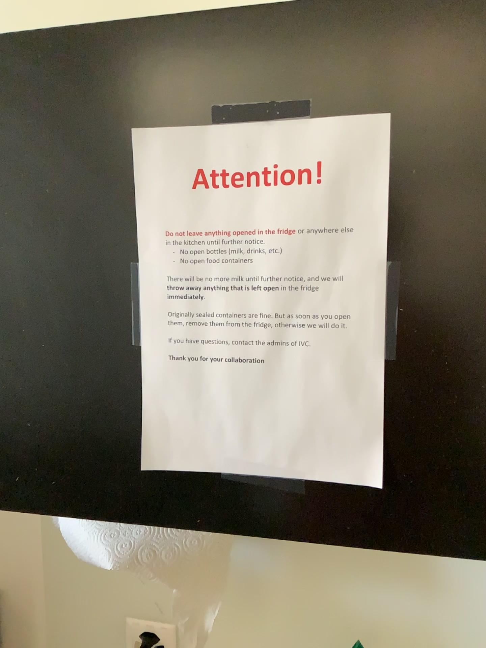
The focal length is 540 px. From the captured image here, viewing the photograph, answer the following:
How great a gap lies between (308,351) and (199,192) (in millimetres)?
162

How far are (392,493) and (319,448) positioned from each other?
0.23 ft

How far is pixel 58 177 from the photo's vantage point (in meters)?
0.48

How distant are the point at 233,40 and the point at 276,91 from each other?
6cm

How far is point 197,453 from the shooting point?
482 millimetres

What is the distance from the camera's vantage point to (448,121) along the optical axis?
0.41 metres

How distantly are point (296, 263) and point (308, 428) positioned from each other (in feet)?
0.46

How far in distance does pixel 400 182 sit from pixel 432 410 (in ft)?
0.60

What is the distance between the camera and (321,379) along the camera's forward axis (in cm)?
45

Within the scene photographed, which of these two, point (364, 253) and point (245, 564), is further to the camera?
point (245, 564)

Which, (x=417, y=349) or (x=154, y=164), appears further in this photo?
(x=154, y=164)

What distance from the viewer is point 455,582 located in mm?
792

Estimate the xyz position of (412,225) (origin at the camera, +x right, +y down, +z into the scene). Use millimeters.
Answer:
(133, -71, 421)

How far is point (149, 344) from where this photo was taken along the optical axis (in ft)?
1.56

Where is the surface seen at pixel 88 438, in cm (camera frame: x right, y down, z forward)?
(-14, 11, 50)

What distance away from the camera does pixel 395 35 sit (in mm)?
410

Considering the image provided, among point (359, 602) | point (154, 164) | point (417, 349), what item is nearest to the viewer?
point (417, 349)

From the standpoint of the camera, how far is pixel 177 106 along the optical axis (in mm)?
452

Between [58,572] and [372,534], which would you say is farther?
[58,572]

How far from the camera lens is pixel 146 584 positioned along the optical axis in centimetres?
86

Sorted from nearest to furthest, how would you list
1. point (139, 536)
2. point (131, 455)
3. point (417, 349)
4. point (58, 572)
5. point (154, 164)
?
point (417, 349) < point (154, 164) < point (131, 455) < point (139, 536) < point (58, 572)

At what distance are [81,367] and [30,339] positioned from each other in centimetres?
6

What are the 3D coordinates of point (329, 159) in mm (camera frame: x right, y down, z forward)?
(69, -125, 430)
